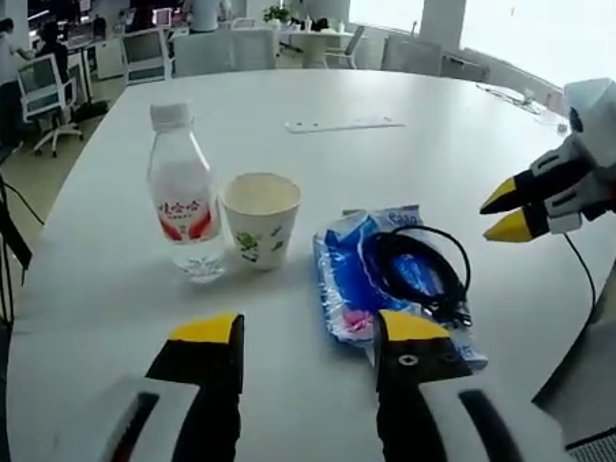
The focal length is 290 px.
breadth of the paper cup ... 0.061 meters
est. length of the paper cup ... 0.088 meters
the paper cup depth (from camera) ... 0.283 meters
